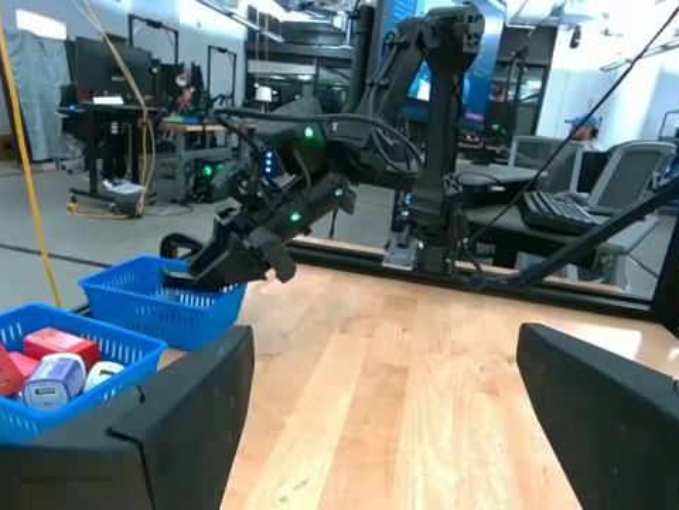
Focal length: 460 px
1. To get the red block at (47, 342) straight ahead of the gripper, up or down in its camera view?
down
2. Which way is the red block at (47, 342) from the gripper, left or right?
left
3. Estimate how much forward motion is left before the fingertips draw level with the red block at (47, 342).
roughly 22.5 centimetres
